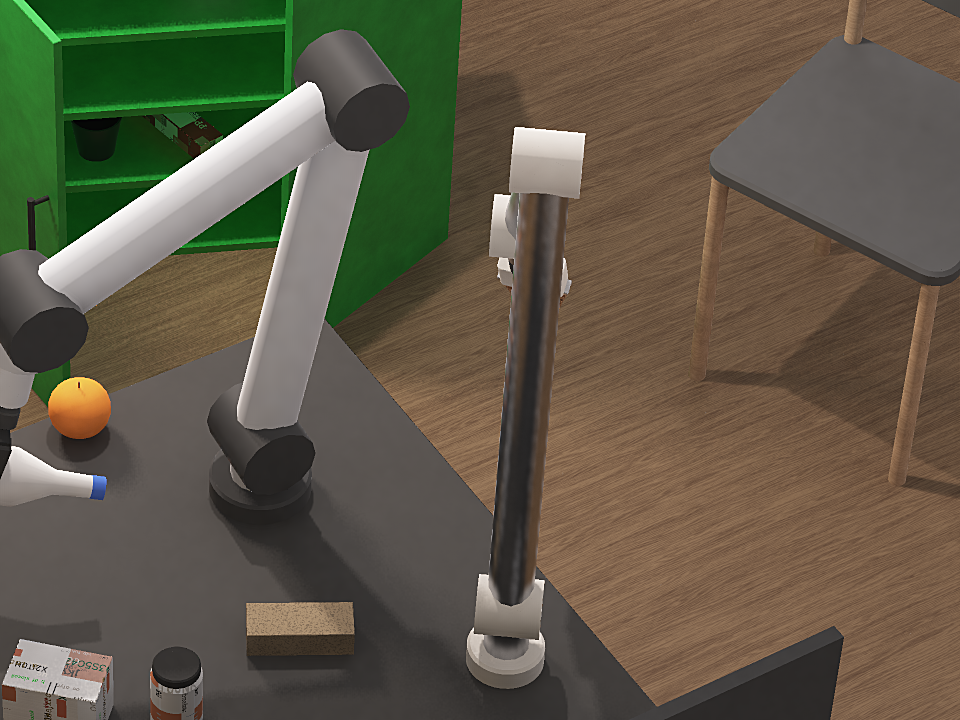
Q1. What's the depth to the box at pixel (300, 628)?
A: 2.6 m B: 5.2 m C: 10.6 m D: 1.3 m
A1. B

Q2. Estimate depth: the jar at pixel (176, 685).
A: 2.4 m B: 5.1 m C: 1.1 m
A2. B

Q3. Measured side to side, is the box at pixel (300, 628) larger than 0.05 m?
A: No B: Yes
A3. B

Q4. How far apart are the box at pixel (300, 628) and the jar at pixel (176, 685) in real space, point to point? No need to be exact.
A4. 0.2 m

